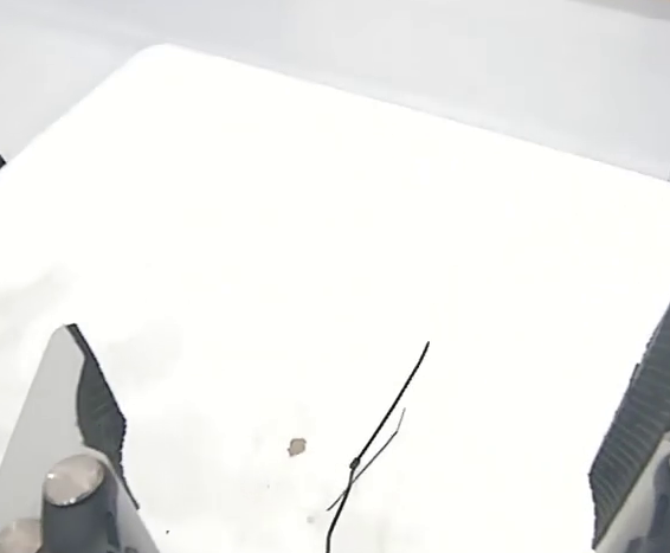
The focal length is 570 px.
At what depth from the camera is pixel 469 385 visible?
402 mm

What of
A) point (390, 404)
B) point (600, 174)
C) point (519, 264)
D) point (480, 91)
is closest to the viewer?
point (390, 404)

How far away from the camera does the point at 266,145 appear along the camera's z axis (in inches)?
22.40

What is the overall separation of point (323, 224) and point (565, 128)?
1123 millimetres

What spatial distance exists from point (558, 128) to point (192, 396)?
1.27 metres

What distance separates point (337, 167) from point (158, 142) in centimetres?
18.5

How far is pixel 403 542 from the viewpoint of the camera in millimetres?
351

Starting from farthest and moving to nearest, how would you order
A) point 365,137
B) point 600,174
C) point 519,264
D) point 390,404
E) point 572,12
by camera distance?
point 572,12 > point 365,137 > point 600,174 > point 519,264 > point 390,404

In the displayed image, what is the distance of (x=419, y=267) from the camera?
464 mm

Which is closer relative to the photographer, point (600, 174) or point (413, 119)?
point (600, 174)

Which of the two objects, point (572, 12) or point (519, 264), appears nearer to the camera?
point (519, 264)

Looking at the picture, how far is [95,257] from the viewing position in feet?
1.66

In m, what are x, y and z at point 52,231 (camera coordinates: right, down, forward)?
(-0.249, -0.036, 0.526)

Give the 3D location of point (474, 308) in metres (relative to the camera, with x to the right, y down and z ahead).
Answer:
(0.105, 0.029, 0.437)

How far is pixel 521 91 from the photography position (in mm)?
1493

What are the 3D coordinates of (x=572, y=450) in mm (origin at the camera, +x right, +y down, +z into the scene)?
(154, 118, 367)

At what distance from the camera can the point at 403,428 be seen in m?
0.39

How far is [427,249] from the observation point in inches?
18.70

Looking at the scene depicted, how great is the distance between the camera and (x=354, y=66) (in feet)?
5.29

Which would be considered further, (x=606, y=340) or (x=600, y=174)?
(x=600, y=174)

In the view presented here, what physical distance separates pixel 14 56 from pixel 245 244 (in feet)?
5.45

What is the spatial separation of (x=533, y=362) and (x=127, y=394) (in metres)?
0.29

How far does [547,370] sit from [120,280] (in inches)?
13.56
